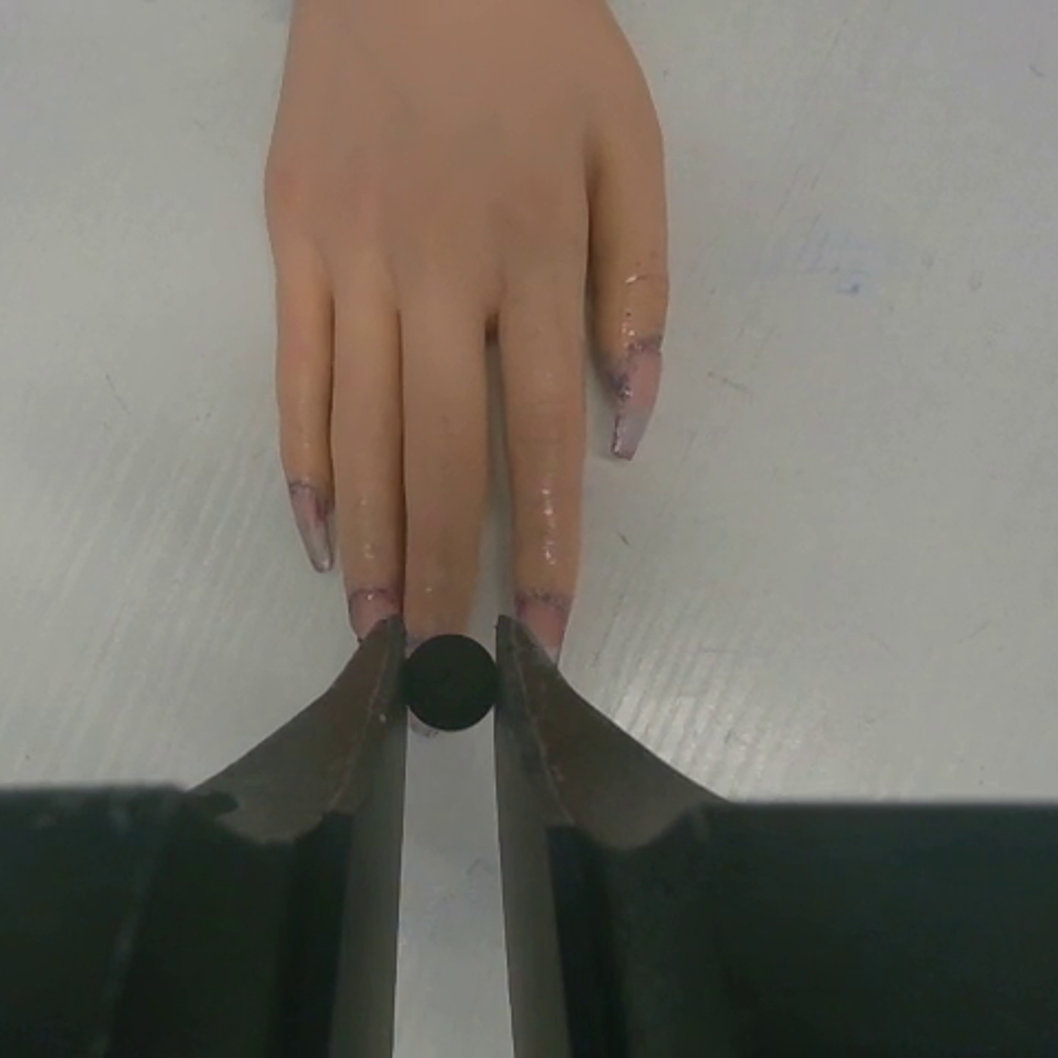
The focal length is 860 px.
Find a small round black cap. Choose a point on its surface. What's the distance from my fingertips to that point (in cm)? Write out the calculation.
Where the fingertips would meet: pixel (453, 642), depth ≈ 14.9 cm
Small round black cap: pixel (450, 673), depth ≈ 12.9 cm
Forward = object depth - fingertip depth = 12.9 - 14.9 = -2.0 cm
Right of the fingertips ≈ 0.0 cm
Down from the fingertips ≈ 0.2 cm
Total distance = √(forward² + right² + down²) = √((-2.0)² + 0.0² + 0.2²) = 2.0 cm
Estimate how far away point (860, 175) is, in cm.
20.1
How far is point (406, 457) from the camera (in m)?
0.178
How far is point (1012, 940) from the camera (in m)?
0.031
